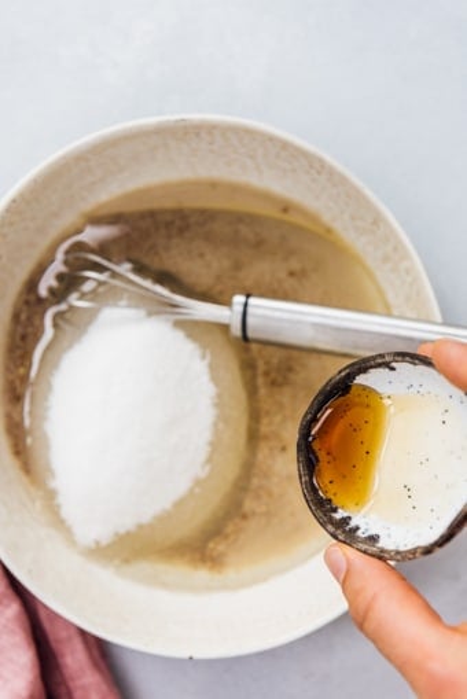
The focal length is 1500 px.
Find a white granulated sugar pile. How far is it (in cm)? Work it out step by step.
Location: (128, 423)
Endpoints: (100, 541), (153, 316)
Size in the image = √((153 - 100)² + (541 - 316)²) = 231 px
Actual size ≈ 9.5 cm
Distance from the camera = focal length × actual size / size in the image = 1500 × 9.5 / 231 = 61.7 cm
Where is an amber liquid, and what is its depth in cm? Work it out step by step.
Location: (350, 447)
Endpoints: (341, 507), (360, 385)
Size in the image = √((360 - 341)² + (507 - 385)²) = 123 px
Actual size ≈ 4.4 cm
Distance from the camera = focal length × actual size / size in the image = 1500 × 4.4 / 123 = 53.7 cm
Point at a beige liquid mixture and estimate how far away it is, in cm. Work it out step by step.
Location: (243, 375)
Endpoints: (197, 587), (219, 186)
Size in the image = √((219 - 197)² + (587 - 186)²) = 402 px
Actual size ≈ 16.9 cm
Distance from the camera = focal length × actual size / size in the image = 1500 × 16.9 / 402 = 63.1 cm
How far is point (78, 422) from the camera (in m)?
0.616
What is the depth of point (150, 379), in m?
0.610
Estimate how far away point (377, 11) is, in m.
0.620
